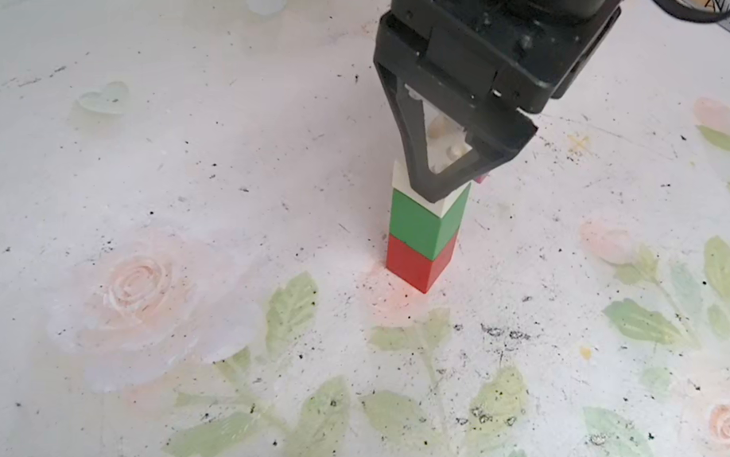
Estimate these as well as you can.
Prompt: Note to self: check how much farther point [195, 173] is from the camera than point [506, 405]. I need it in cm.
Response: The gap is 10.6 centimeters.

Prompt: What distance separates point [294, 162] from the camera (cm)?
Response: Point [294, 162] sits about 40.3 centimeters away.

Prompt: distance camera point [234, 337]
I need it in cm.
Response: It's 32.6 centimeters away.

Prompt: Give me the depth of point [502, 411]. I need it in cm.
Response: About 29.1 centimeters.

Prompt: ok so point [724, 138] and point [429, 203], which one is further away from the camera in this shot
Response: That's point [724, 138].

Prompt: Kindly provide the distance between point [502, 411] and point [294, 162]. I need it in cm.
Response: ~21.8 centimeters

